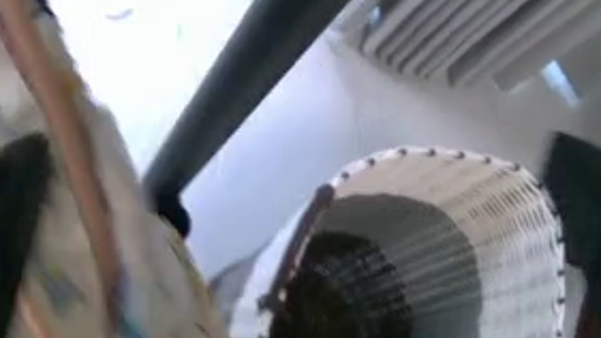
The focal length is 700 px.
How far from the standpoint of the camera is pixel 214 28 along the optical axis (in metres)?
1.377

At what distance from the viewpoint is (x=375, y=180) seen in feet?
2.804

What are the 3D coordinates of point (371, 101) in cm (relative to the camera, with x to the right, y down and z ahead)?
(14.6, -14.1, 146.7)

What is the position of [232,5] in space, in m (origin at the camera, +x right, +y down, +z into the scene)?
(-0.139, -0.333, 1.405)

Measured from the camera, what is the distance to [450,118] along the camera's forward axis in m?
1.529

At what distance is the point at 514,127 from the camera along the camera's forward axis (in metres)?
1.585

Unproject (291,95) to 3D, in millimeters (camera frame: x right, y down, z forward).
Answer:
(-18, -147, 1384)

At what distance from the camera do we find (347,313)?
1.175 m

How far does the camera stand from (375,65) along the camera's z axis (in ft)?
4.920

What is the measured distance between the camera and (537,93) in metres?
1.642

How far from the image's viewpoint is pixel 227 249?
123.9 cm

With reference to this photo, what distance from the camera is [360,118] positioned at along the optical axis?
4.743 ft
